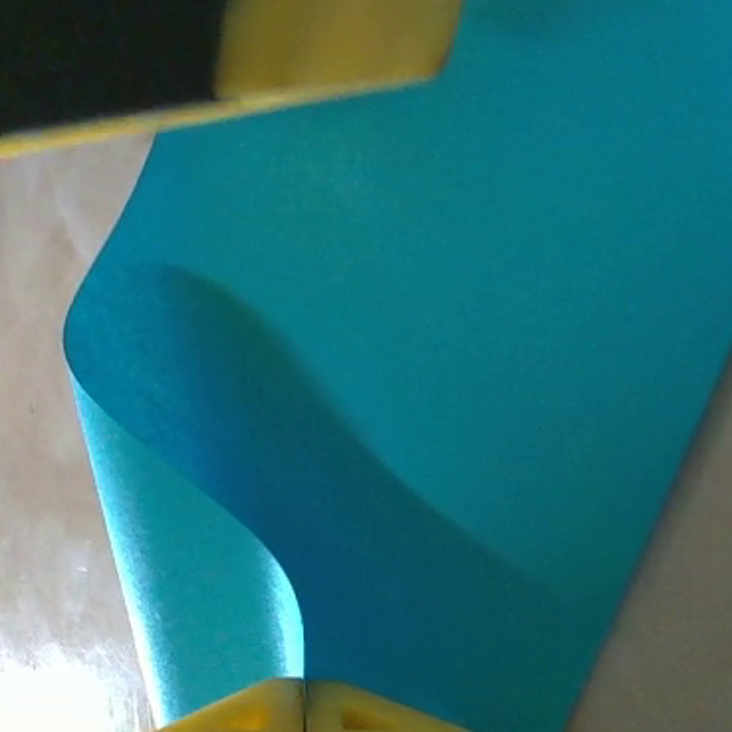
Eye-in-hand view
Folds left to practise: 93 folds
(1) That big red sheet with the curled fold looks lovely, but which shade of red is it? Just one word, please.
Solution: Teal
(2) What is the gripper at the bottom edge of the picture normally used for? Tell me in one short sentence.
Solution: It is used to grasp and hold objects.
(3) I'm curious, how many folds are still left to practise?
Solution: 93 folds
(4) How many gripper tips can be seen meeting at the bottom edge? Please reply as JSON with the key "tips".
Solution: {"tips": 2}
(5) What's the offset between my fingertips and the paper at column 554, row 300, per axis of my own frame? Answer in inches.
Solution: right 1.1, up 1.8, forward 0.7
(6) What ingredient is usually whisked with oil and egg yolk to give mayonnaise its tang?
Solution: Vinegar or lemon juice
